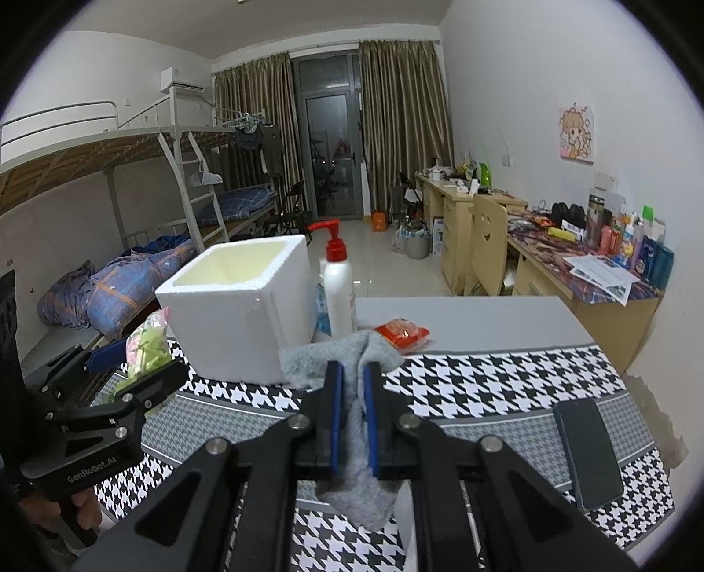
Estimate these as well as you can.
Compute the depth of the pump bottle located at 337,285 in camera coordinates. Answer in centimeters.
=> 34.3 cm
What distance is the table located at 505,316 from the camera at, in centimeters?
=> 45.3 cm
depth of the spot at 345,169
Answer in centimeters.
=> 358.1 cm
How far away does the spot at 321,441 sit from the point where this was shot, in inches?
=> 2.8 in
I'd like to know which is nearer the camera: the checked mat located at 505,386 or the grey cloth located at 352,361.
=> The grey cloth
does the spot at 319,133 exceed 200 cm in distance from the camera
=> Yes
